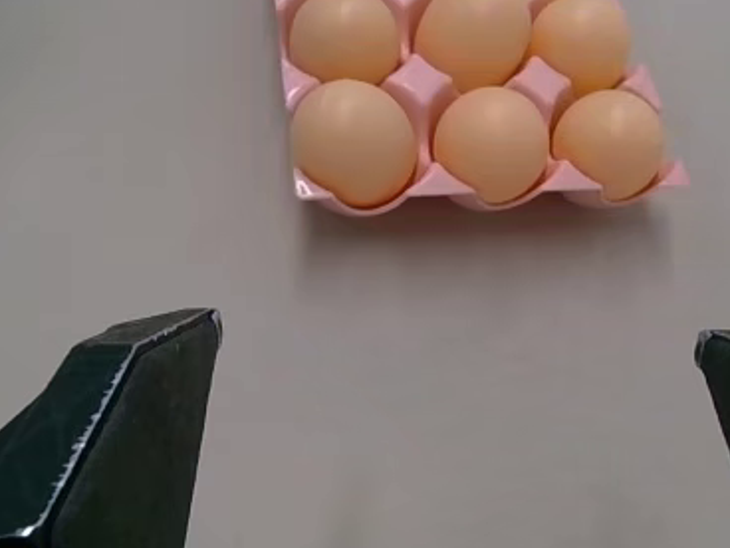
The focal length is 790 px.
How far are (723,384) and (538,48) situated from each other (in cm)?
21.8

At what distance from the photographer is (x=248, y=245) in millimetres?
265

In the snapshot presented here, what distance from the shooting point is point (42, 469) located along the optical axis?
0.203 feet

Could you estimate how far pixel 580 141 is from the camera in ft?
0.868

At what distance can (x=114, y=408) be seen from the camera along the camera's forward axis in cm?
6.8

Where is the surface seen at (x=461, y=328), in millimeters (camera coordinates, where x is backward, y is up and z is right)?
(-252, -18, 31)

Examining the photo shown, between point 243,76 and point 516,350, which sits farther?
point 243,76

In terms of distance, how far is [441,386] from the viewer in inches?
9.35

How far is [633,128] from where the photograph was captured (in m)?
0.261

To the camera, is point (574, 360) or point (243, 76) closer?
point (574, 360)

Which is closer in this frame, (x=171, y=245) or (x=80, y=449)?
(x=80, y=449)

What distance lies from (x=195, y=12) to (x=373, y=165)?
135 millimetres

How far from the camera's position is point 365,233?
10.78 inches

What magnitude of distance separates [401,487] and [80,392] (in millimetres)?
159

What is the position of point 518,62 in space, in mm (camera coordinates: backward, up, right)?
(-288, 78, 57)

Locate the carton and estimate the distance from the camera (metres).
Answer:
(423, 94), 0.273 metres

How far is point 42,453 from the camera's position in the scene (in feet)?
0.207

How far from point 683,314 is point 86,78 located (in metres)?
0.235
